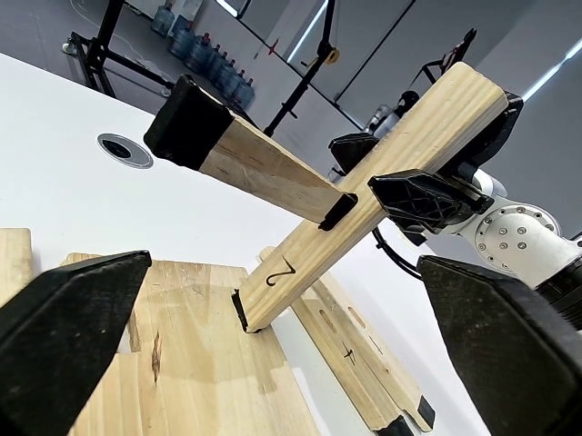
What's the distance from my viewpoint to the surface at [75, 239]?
20.0 centimeters
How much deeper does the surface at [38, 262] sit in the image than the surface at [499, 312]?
11.3 centimeters
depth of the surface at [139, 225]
24.9 centimeters
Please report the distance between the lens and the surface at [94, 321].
6.9 centimeters
